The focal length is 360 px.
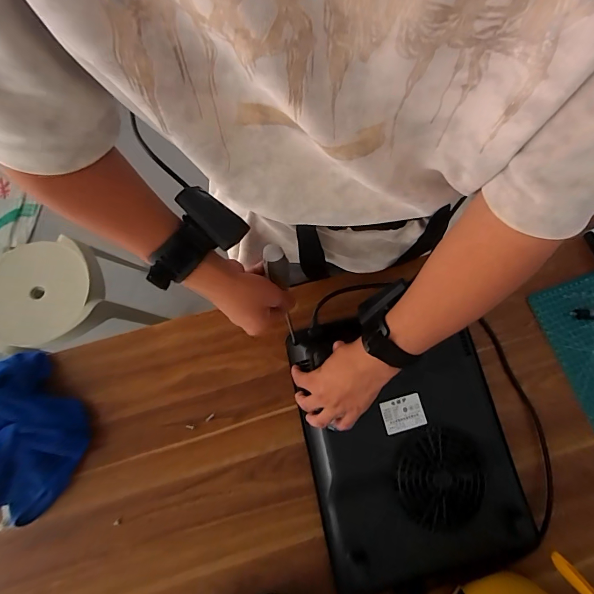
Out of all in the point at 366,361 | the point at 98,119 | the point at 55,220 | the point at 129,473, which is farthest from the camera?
the point at 55,220

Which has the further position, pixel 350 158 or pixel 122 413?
pixel 122 413

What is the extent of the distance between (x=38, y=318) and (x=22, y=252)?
0.602ft

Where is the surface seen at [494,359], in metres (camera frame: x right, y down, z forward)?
(0.311, 0.094, 0.551)

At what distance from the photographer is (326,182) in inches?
11.70

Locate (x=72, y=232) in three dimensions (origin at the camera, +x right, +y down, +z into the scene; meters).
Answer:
(-0.872, -0.267, 1.456)

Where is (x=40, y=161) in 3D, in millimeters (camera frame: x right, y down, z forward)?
(-185, -101, 267)

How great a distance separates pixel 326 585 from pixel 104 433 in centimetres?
36.7

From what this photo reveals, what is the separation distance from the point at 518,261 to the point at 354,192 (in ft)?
0.461

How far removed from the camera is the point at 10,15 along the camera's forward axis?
0.190m

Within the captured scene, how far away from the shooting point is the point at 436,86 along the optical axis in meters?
0.214

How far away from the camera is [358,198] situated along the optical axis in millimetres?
312

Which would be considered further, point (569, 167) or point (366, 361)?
point (366, 361)

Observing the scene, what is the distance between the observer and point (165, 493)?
1.777ft

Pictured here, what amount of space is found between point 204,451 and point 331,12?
0.541 metres

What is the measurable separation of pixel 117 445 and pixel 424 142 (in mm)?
563

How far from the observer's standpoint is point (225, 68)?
0.215 m

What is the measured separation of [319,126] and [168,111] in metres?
0.095

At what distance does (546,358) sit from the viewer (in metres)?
0.543

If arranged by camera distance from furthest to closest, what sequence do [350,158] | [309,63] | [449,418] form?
[449,418] > [350,158] > [309,63]

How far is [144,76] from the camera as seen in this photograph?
20.2cm

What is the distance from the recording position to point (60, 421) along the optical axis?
1.761 feet

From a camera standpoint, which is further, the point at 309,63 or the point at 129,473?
the point at 129,473
